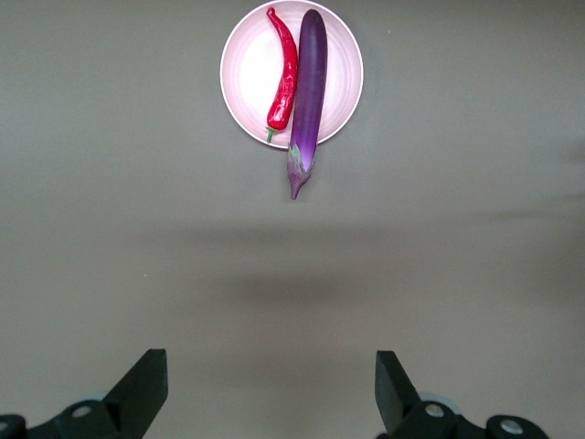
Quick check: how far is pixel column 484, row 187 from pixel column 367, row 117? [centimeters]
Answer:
About 20.6 centimetres.
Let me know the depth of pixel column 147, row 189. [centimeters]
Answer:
53.3 centimetres, roughly.
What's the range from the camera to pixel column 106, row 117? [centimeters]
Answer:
Roughly 51.7 centimetres from the viewpoint.
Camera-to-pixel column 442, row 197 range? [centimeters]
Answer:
53.3 centimetres.
